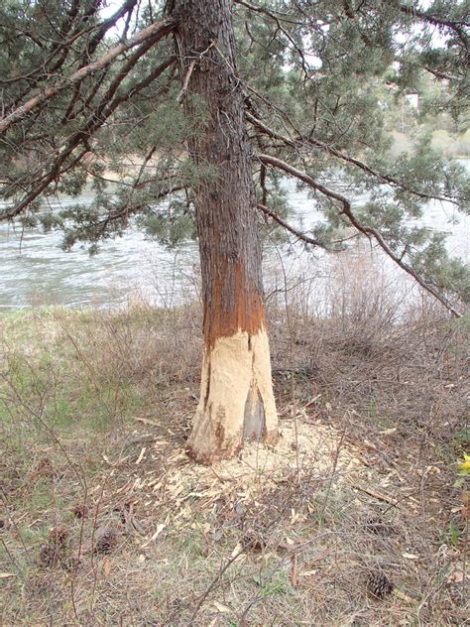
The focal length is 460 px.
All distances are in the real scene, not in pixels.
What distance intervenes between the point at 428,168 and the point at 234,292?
198 cm

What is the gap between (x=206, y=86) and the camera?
2.61 metres

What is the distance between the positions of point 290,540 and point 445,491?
1.06 meters

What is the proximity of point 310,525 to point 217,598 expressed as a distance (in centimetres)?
65

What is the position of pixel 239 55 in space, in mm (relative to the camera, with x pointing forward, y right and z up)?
(4238, 41, 2356)

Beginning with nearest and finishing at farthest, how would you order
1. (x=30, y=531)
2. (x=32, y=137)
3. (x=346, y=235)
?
(x=30, y=531) < (x=32, y=137) < (x=346, y=235)

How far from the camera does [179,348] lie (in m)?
4.89

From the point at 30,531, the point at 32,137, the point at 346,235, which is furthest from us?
the point at 346,235

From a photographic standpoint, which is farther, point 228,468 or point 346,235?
point 346,235

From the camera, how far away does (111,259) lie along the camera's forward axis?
37.0ft

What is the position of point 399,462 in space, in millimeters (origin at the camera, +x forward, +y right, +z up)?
(3055, 1079, -981)

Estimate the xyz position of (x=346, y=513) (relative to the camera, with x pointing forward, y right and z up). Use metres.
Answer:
(2.54, 0.61, -1.09)

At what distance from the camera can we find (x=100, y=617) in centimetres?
202

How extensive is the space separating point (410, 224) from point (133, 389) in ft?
21.0

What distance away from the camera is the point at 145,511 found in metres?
2.69

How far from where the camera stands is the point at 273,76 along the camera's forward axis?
4.40 meters

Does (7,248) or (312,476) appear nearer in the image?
(312,476)

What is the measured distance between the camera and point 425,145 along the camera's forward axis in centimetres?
378

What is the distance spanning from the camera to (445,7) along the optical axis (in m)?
3.06

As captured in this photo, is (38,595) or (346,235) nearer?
(38,595)

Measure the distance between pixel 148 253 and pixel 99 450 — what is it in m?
8.31

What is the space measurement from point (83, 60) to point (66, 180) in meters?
1.14

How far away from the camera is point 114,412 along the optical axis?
3.65m
